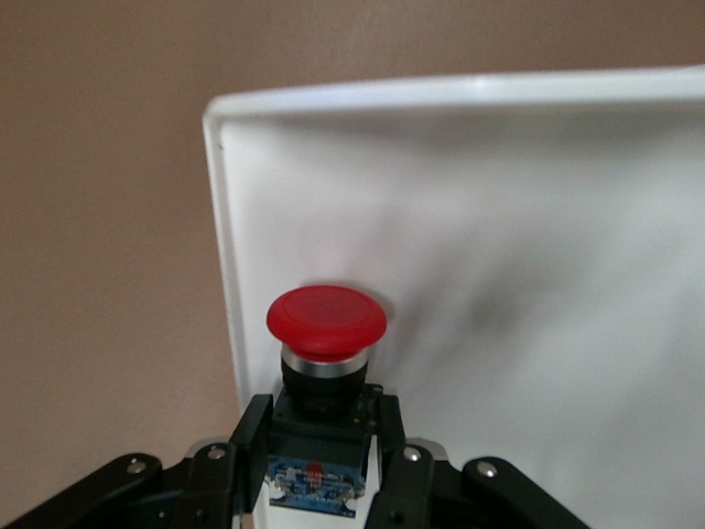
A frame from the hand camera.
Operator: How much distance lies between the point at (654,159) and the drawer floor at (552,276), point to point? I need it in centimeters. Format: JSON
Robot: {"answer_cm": 4.5}
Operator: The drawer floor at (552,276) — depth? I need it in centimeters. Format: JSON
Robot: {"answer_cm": 12.9}
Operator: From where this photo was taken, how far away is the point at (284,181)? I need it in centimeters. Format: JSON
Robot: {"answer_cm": 13.5}
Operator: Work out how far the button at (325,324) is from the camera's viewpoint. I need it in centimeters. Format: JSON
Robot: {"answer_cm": 13.0}
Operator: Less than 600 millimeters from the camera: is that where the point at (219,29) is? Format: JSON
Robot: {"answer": true}
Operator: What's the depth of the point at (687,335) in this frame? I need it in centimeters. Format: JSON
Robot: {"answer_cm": 13.2}
